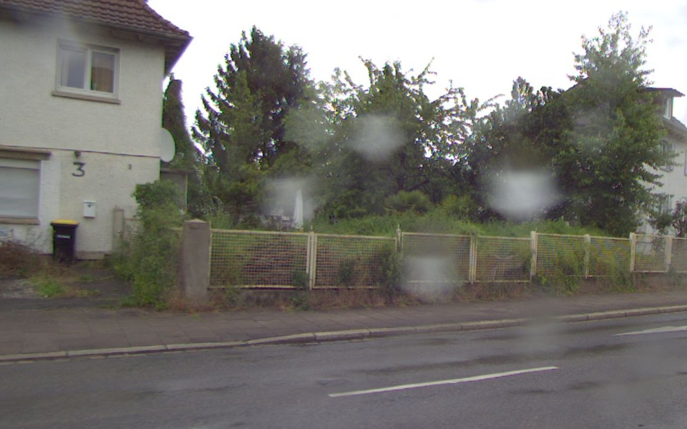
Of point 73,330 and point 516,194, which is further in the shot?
point 516,194

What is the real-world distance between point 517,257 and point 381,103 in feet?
57.4

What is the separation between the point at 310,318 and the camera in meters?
10.4

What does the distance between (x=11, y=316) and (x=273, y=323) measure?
375 cm

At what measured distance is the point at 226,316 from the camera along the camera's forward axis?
10649 mm

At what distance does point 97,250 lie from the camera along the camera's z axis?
1669 centimetres

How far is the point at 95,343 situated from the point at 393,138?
25781mm

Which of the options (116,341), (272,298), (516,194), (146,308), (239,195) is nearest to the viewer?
(116,341)

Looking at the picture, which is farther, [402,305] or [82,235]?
[82,235]

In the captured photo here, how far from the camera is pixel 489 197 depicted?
2083 centimetres

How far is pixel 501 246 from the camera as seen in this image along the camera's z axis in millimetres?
14889

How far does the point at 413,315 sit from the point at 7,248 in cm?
991

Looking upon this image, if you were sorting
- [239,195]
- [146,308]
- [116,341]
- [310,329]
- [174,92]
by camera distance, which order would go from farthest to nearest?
[174,92] > [239,195] > [146,308] > [310,329] > [116,341]

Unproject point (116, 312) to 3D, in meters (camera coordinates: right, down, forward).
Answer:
(-3.59, 1.52, 10.60)

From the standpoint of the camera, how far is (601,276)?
16187mm

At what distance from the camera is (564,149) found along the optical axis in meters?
19.6

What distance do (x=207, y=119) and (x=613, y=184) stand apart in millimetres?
34973

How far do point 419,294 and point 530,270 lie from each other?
139 inches

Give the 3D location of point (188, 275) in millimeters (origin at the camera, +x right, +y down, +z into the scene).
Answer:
(-2692, 1047, 11546)

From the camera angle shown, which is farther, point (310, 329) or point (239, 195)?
point (239, 195)

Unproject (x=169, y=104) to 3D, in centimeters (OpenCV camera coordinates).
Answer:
(-893, -550, 3454)

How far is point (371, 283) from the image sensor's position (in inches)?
513

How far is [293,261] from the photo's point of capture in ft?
41.3
